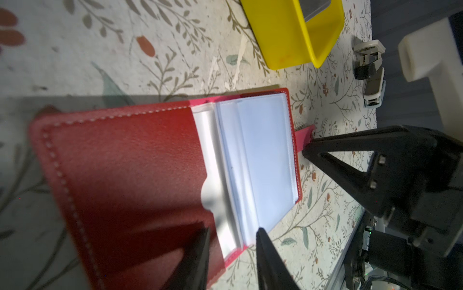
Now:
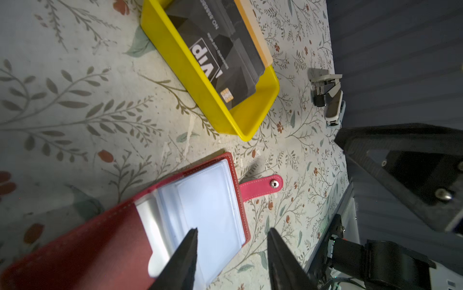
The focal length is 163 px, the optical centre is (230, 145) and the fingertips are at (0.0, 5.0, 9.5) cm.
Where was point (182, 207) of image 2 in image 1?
[242, 133]
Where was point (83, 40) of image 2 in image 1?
out of view
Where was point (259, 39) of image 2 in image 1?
out of view
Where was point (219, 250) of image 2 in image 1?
[274, 201]
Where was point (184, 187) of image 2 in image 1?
[244, 108]
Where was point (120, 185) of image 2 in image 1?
[161, 92]
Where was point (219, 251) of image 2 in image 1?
[275, 201]
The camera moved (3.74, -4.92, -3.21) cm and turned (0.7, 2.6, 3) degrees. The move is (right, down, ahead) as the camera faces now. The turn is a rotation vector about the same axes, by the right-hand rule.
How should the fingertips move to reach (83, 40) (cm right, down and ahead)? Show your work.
In image 1: out of view, so can't triangulate
Depth ≈ 10.5 cm
Right of the camera ≈ -9.6 cm
Down from the camera ≈ -6.3 cm
Offset = (right, down, depth) − fingertips = (-9.6, -6.3, 10.5) − (0.0, 5.0, 9.5) = (-9.6, -11.3, 1.0) cm
Between the fingers? no
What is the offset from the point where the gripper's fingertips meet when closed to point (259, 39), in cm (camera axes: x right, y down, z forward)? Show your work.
In image 1: out of view, so can't triangulate
Depth ≈ 15.8 cm
Right of the camera ≈ 2.8 cm
Down from the camera ≈ -9.6 cm
Offset = (right, down, depth) − fingertips = (2.8, -9.6, 15.8) − (0.0, 5.0, 9.5) = (2.8, -14.6, 6.3) cm
Between the fingers? no
